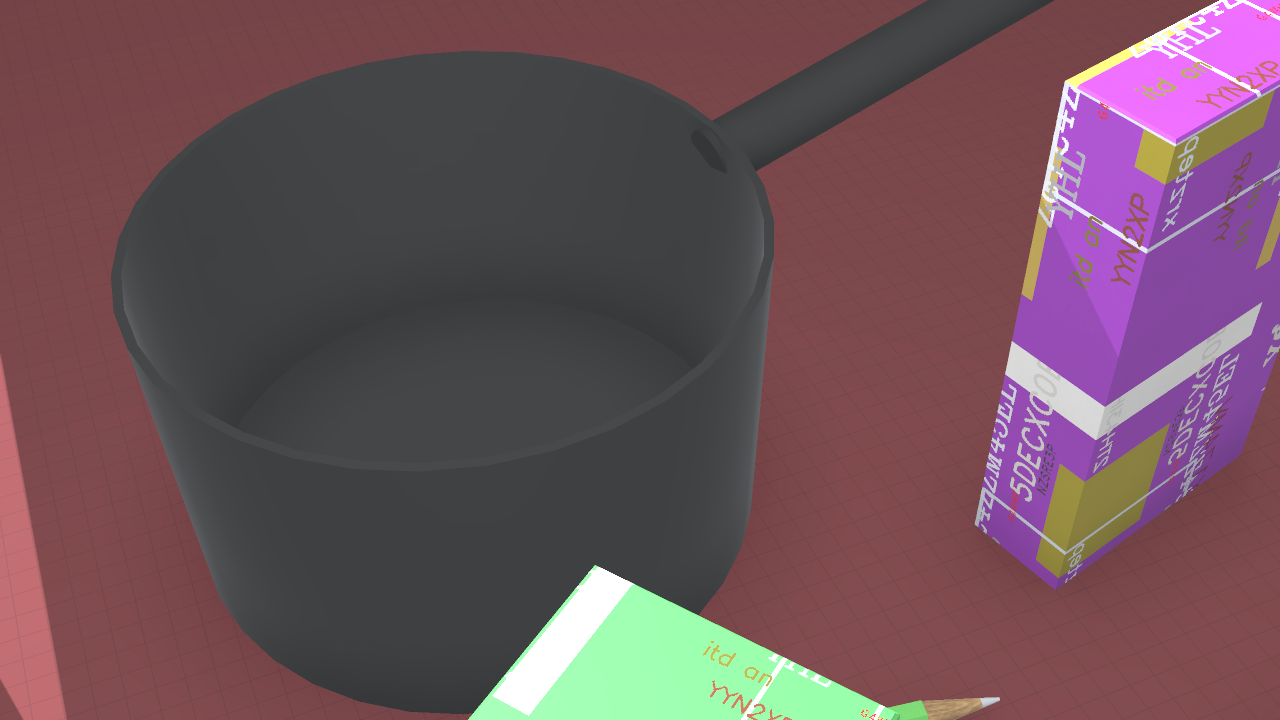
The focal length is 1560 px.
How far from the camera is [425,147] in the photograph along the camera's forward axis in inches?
22.38

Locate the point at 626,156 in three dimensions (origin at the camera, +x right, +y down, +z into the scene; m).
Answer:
(-0.005, -0.072, 0.553)

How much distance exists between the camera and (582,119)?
1.814ft

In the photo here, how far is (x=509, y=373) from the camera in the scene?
0.59 metres

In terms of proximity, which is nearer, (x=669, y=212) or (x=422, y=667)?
(x=422, y=667)

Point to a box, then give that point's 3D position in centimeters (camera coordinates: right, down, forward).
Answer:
(1143, 291), at (13.8, -1.9, 42.7)

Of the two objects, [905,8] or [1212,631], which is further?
[905,8]

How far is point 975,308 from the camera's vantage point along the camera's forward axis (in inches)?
24.29

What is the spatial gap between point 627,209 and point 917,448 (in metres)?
0.14

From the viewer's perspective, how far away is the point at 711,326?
1.844 feet

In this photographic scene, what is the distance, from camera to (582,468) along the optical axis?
0.42 metres

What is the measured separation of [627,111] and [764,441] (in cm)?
12.9

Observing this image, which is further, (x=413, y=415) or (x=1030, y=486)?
(x=413, y=415)

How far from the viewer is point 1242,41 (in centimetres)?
42.3

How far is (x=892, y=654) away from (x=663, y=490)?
107 millimetres

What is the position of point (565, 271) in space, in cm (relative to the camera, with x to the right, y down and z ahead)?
(-2.9, -3.4, 60.4)

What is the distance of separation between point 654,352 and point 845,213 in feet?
0.40

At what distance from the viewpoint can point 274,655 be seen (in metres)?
0.50
